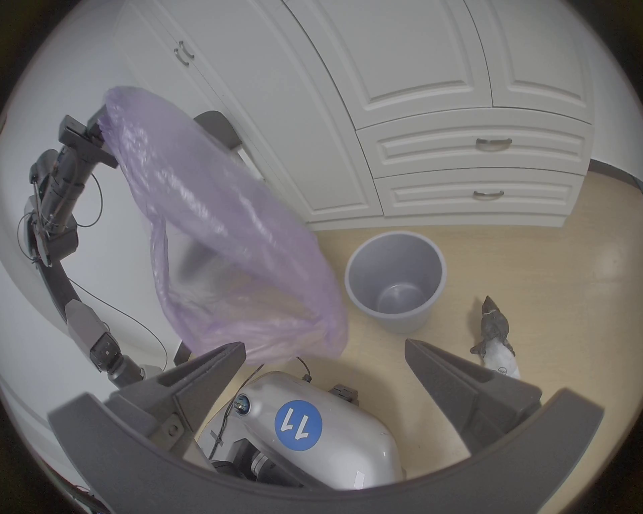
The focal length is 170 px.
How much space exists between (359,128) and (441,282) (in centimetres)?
47.6

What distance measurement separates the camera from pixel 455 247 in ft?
1.81

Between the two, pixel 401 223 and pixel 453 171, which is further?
pixel 401 223

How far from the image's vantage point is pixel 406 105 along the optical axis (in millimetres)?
338

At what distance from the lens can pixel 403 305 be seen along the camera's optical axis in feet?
1.74

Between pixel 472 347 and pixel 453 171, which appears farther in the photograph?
pixel 453 171

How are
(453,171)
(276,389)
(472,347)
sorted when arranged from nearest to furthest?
(276,389), (472,347), (453,171)

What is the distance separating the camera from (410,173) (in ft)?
1.65

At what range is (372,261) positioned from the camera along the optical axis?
1.581ft

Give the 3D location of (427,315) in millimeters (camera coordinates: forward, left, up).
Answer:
(375, -260, -141)

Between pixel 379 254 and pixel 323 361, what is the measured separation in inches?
15.88

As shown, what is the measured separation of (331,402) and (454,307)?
0.45m

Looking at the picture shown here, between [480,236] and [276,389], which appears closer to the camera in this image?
[276,389]

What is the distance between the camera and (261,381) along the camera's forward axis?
1.101 feet

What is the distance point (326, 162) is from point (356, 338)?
626 millimetres

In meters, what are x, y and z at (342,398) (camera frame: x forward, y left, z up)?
(0.342, -0.050, -0.333)

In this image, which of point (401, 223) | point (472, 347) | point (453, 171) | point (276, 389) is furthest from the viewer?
point (401, 223)

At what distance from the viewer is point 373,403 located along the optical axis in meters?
0.39

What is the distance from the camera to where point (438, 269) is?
338mm

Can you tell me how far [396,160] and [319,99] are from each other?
0.994 feet

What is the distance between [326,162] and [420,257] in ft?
1.49

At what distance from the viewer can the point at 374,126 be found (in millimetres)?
420

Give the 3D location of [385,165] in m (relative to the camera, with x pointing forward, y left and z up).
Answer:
(0.516, -0.214, 0.303)
